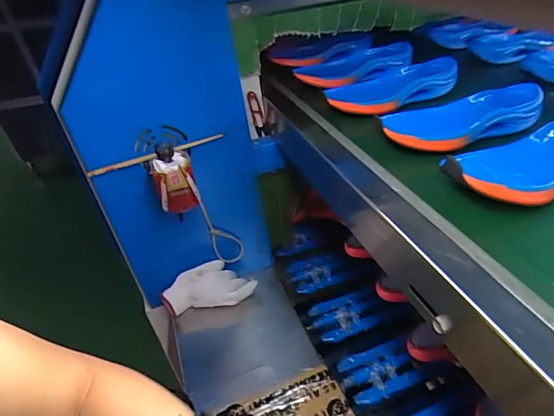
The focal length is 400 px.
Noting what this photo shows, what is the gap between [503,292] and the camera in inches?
12.59

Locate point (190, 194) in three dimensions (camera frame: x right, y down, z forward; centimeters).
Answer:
(-14.3, -2.3, 68.2)

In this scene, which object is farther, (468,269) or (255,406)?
(255,406)

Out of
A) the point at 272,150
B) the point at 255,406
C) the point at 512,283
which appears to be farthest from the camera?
the point at 272,150

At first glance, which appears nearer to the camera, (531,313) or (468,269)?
(531,313)

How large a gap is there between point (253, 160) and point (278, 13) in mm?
262

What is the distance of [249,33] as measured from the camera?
674 millimetres

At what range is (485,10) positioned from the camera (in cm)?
78.7

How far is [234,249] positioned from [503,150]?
55.4 cm

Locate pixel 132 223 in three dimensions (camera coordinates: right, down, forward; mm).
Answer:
(-263, 28, 759)

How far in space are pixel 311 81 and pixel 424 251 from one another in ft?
1.479

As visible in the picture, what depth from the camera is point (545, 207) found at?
398 mm

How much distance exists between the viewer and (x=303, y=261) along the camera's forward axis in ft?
3.128

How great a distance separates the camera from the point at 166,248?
80.0cm

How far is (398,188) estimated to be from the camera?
0.460m

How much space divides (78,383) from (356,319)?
576 millimetres

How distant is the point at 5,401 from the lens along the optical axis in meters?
0.286

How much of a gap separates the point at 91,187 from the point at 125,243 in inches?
4.82

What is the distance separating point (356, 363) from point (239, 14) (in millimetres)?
640

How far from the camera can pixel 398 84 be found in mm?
652

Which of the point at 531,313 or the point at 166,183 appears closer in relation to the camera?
the point at 531,313

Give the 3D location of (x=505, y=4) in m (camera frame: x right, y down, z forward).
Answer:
(0.465, -0.415, 0.786)

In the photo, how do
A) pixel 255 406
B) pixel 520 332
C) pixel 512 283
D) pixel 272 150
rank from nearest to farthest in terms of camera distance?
pixel 520 332 → pixel 512 283 → pixel 255 406 → pixel 272 150
